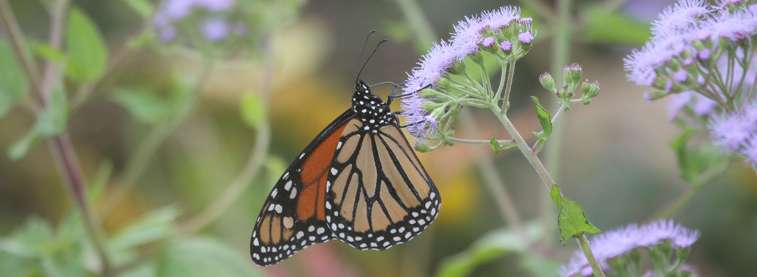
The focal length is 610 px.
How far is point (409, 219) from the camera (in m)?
0.213
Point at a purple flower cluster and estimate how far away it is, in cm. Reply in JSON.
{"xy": [456, 53], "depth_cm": 16.1}
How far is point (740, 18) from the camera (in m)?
0.154
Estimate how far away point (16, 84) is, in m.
0.217
